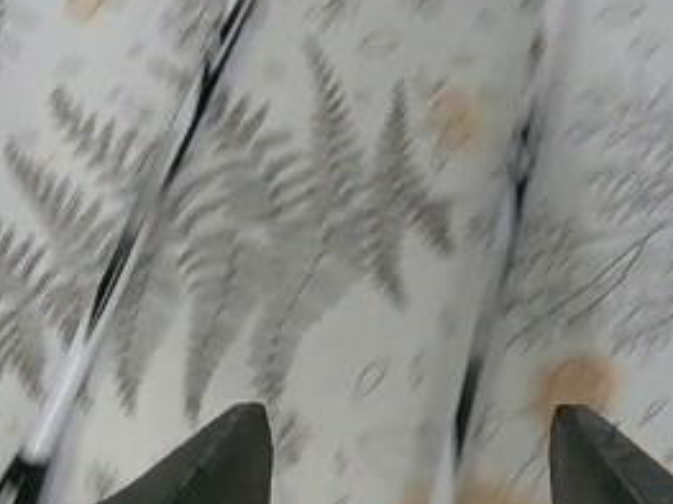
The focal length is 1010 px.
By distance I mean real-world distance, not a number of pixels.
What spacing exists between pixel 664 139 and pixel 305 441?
12.8cm

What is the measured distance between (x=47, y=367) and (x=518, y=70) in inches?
6.06

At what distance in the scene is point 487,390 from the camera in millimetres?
270

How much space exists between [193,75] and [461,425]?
0.400 ft

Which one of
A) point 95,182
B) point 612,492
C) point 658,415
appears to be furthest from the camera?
point 95,182

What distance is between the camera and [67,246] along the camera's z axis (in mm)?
286

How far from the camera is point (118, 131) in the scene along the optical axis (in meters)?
0.286

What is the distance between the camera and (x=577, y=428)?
12.9 centimetres

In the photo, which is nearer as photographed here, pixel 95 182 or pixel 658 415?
pixel 658 415

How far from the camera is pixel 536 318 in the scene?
270 mm

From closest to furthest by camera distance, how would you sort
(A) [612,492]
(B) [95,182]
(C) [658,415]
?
(A) [612,492], (C) [658,415], (B) [95,182]

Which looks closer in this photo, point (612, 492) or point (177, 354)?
point (612, 492)

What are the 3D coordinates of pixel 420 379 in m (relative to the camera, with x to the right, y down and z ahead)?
(0.023, 0.035, 0.272)

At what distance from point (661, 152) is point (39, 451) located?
18.6 cm

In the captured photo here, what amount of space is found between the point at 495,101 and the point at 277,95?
6.0 cm

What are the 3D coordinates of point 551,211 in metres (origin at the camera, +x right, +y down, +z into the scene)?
(0.059, -0.011, 0.271)

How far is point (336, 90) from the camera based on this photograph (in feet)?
0.918

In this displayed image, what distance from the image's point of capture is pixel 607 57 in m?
0.272

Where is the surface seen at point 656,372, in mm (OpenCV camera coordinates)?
(87, 33, 265)

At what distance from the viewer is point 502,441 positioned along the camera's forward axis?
26.9 centimetres

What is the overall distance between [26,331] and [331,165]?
0.317 feet

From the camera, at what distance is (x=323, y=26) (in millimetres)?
281
